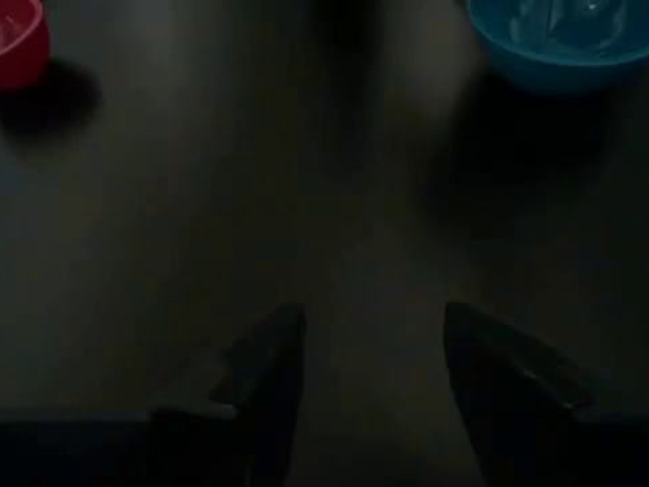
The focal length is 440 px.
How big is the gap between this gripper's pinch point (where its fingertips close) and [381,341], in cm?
17.2

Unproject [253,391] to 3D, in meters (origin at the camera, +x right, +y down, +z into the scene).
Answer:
(-0.010, 0.022, 0.065)

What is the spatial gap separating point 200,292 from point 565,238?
257mm

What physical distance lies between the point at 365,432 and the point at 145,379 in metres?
0.143

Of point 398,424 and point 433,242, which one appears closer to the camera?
point 398,424

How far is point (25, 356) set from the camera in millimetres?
303

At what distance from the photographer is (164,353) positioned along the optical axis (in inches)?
11.41

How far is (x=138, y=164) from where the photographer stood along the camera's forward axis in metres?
0.388

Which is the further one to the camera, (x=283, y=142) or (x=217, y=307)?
(x=283, y=142)

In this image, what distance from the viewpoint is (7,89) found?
458mm

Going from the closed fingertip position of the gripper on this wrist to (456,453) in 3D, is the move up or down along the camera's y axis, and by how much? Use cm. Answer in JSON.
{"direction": "down", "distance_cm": 9.5}

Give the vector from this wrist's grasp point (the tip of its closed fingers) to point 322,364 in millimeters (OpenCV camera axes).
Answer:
(-16, 55, 163)

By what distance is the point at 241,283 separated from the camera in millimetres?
310

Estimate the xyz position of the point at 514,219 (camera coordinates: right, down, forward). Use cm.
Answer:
(13.6, -1.7, 30.7)

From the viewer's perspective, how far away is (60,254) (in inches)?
13.63

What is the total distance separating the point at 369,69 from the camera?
0.415 m

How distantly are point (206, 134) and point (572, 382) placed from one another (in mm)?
380

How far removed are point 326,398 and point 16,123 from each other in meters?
0.409

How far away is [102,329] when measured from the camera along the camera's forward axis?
0.306 m

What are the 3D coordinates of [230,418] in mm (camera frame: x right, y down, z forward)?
(-12, 23, 58)

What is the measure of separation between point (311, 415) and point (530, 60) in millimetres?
284

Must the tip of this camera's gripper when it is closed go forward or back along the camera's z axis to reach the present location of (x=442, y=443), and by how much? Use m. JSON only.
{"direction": "forward", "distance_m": 0.130}

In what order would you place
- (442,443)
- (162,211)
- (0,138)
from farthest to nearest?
(0,138) → (162,211) → (442,443)

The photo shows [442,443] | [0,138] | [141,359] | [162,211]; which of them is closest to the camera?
[442,443]

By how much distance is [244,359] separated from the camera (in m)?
0.075

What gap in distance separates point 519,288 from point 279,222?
0.578 ft
